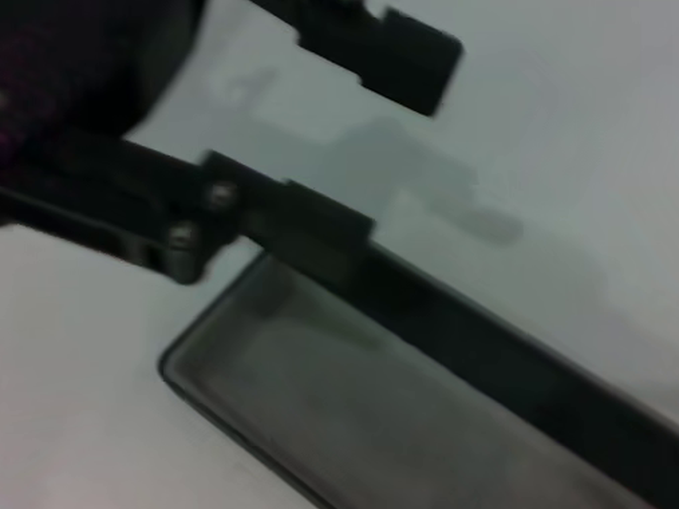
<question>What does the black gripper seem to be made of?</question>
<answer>It seems to be made of dark plastic or metal.</answer>
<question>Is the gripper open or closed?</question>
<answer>Open</answer>
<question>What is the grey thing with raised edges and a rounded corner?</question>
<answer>A shallow open tray or case</answer>
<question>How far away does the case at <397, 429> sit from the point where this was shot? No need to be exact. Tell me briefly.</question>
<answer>About 260 mm.</answer>
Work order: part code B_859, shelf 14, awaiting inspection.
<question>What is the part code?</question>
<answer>B_859</answer>
